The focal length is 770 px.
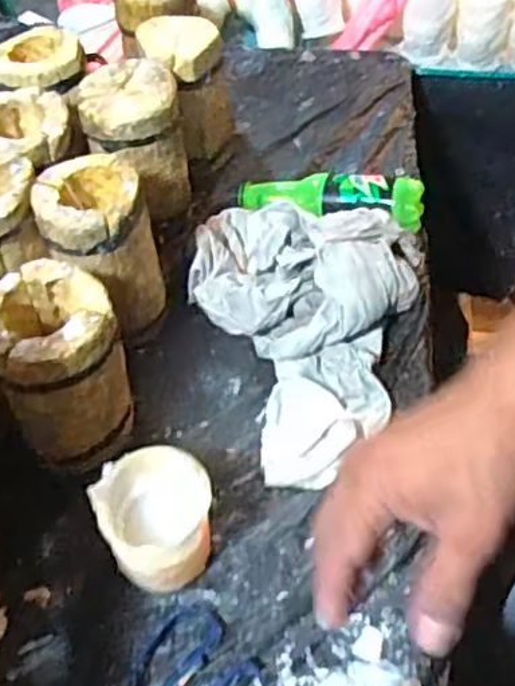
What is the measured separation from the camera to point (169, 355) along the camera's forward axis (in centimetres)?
69.8

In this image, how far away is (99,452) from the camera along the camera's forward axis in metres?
0.626

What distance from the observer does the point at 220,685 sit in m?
0.538

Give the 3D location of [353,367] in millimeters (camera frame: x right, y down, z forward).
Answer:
(82, 20, 668)

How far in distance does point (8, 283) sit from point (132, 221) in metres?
0.110

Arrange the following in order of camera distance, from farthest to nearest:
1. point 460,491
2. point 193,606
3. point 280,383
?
point 280,383 > point 193,606 > point 460,491

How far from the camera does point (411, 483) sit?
0.401 metres

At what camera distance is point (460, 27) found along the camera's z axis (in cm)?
93.7

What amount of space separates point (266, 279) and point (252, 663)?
309 mm

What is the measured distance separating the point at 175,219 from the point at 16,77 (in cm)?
20.0

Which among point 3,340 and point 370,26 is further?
point 370,26

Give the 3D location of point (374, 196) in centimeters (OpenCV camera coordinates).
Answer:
(11.4, -14.4, 74.0)

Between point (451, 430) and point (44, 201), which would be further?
point (44, 201)

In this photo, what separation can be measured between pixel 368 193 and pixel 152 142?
21.3 cm

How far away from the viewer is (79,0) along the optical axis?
1020 mm

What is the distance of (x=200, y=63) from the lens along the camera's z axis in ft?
2.370

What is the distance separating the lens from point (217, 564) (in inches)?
23.26

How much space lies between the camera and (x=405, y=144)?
2.756 ft

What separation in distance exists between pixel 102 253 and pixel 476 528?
34.7 cm

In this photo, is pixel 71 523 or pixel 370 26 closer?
pixel 71 523

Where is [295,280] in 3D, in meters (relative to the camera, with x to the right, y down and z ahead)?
(0.032, -0.054, 0.652)

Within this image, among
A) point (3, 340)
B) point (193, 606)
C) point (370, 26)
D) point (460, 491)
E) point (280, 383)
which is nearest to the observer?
point (460, 491)

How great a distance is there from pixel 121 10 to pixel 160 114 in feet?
0.595
